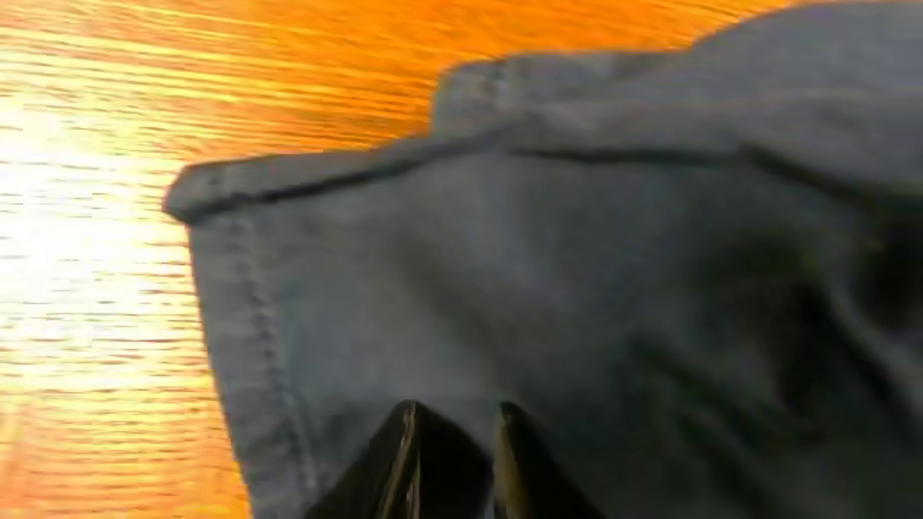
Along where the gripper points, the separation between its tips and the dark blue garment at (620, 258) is 3.6 centimeters.
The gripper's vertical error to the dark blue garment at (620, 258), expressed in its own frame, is 2.0 centimeters up.
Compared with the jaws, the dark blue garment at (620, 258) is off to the right.
